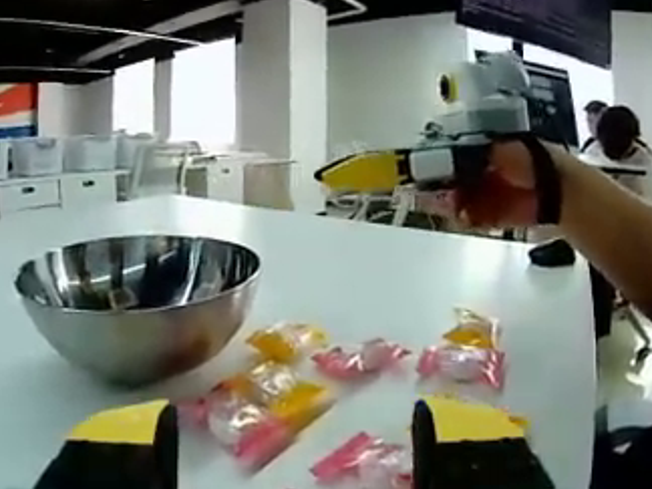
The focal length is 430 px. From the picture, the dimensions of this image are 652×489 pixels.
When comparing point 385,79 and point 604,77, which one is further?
point 385,79

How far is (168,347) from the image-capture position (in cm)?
25.0

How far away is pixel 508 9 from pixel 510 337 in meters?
0.766

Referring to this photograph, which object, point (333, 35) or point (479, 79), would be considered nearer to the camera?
point (479, 79)

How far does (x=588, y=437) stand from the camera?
0.232 meters

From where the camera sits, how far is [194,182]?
302.9cm

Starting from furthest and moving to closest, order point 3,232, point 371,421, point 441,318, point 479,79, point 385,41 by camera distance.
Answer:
point 385,41
point 3,232
point 441,318
point 479,79
point 371,421

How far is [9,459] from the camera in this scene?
18.4 cm

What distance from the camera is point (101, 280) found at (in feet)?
1.133

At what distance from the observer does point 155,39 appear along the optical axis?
5146 millimetres

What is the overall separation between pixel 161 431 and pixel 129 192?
2.778 metres

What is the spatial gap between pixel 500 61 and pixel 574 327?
290mm

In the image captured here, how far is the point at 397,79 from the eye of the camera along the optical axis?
4.718 m

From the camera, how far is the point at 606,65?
37.37 inches

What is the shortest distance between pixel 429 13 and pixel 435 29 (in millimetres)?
220

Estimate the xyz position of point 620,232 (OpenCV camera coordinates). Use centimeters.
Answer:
(25.9, -0.4, 30.8)

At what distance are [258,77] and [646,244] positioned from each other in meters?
4.620

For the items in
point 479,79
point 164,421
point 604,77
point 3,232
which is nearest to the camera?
point 164,421

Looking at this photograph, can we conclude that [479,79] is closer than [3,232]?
Yes

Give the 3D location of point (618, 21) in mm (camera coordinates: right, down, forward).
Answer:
(3142, -2206, 3205)

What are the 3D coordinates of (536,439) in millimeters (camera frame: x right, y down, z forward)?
(143, 135, 241)

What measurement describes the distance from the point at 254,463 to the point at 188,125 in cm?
581.3

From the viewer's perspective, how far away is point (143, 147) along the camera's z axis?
2525 millimetres
